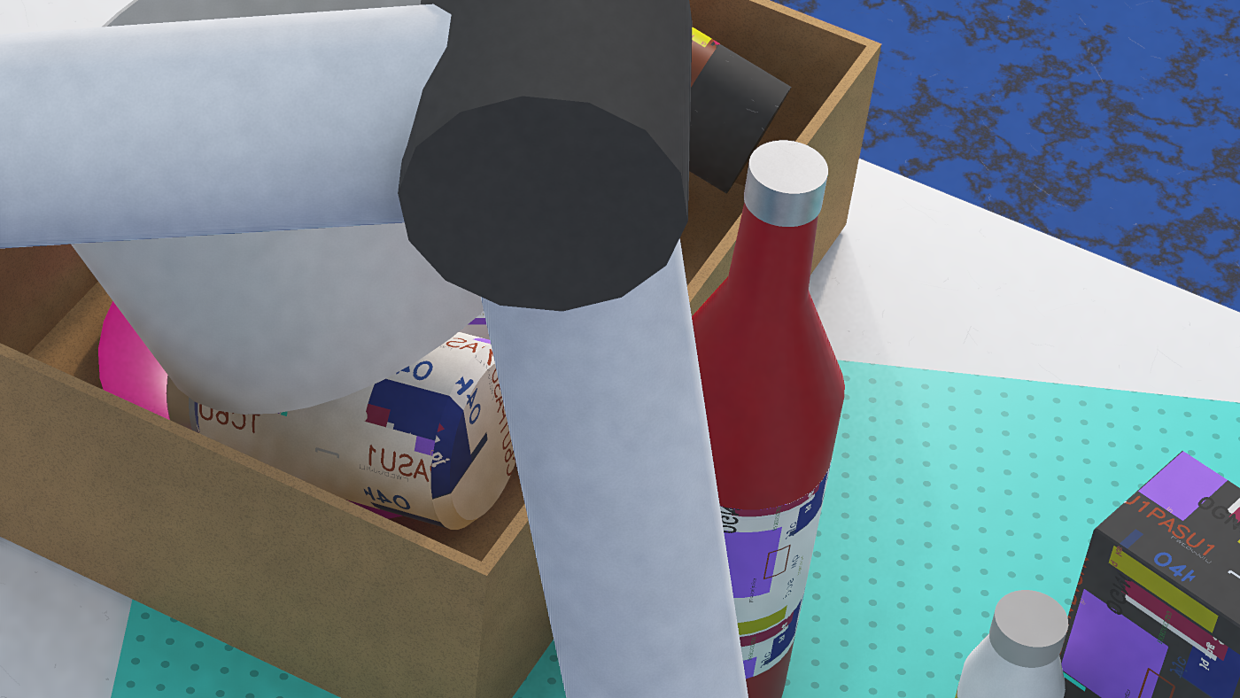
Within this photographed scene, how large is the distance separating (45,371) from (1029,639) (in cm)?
42.4

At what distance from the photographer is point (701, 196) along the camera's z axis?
5.303 ft

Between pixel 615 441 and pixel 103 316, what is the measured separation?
61.2 cm

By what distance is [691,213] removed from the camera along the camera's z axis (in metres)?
1.606

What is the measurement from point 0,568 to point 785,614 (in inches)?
13.99

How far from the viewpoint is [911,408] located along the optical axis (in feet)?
5.007

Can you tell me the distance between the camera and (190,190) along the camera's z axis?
2.910ft

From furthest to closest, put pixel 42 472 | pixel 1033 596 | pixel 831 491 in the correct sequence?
pixel 831 491 > pixel 42 472 > pixel 1033 596

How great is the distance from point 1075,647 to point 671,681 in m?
0.324

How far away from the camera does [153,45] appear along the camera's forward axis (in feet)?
2.924

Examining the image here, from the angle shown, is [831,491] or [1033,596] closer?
[1033,596]

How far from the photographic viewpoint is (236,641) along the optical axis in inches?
54.31

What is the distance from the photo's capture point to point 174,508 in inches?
52.72

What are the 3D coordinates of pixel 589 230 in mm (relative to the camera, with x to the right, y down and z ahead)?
(-9, -33, 877)

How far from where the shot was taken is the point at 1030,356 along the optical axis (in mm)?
1564

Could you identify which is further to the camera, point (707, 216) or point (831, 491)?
point (707, 216)

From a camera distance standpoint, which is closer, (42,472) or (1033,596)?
(1033,596)

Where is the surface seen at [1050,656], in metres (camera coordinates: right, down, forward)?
(0.173, 0.124, 1.265)

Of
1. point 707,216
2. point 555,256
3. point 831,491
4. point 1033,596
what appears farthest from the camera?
point 707,216

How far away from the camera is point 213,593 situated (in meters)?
1.365

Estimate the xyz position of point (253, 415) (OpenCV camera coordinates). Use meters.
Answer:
(-0.161, 0.029, 1.383)

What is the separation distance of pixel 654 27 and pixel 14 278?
635 millimetres

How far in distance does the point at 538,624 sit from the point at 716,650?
33.1 cm
